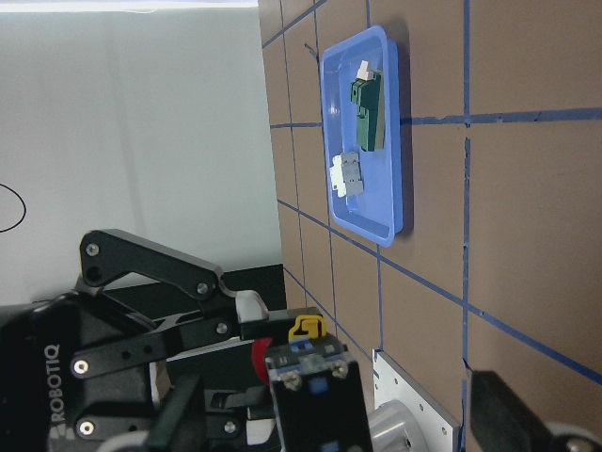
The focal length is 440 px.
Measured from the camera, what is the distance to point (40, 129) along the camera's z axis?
1796mm

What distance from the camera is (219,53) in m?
1.945

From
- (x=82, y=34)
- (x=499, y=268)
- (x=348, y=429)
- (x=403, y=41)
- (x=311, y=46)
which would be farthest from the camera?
(x=82, y=34)

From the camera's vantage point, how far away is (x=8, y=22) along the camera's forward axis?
5.578ft

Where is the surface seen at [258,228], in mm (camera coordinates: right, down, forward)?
(-218, 11, 2135)

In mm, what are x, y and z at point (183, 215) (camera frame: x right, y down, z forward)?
(-550, -50, 2024)

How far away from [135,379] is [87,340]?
0.086ft

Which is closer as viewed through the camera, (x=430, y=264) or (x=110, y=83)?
(x=430, y=264)

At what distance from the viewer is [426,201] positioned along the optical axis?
0.622 m

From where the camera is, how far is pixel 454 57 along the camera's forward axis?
1.711 feet

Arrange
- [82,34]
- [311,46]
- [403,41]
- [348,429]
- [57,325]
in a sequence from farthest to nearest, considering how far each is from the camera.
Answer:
[82,34] > [311,46] > [403,41] > [57,325] > [348,429]

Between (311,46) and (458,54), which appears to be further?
(311,46)

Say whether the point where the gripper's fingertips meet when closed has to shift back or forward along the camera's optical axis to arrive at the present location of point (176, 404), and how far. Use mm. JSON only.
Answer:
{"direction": "back", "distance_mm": 35}

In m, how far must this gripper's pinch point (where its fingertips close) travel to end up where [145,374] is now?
0.085

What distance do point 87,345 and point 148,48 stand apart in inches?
76.43

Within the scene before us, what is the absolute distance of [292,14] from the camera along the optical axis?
3.408ft

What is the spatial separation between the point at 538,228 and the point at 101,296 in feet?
1.344

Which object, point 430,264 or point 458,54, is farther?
point 430,264

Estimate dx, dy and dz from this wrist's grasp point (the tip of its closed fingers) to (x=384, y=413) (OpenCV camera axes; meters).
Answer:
(0.128, 0.266, 0.594)

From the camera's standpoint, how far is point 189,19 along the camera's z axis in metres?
1.884

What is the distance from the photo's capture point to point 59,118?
71.24 inches

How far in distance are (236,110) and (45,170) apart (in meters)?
0.848

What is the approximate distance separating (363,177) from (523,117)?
1.254ft

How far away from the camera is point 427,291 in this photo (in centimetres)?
65.5

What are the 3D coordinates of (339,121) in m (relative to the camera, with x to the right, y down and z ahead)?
(0.072, -0.209, 0.869)

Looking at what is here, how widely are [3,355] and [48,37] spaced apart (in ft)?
6.555

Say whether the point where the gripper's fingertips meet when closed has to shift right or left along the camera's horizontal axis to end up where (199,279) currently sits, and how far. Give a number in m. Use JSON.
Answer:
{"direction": "left", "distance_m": 0.057}
